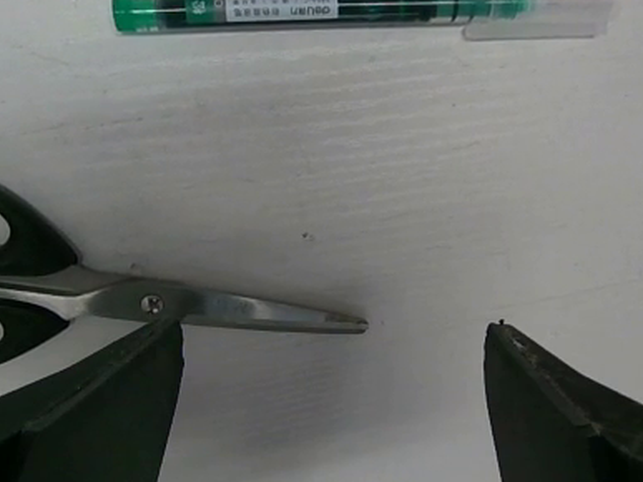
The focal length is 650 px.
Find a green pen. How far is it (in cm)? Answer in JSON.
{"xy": [495, 9], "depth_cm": 18.7}
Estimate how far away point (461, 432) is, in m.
0.256
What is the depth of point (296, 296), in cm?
21.8
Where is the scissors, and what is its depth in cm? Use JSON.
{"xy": [27, 283], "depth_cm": 19.2}
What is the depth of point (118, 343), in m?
0.127
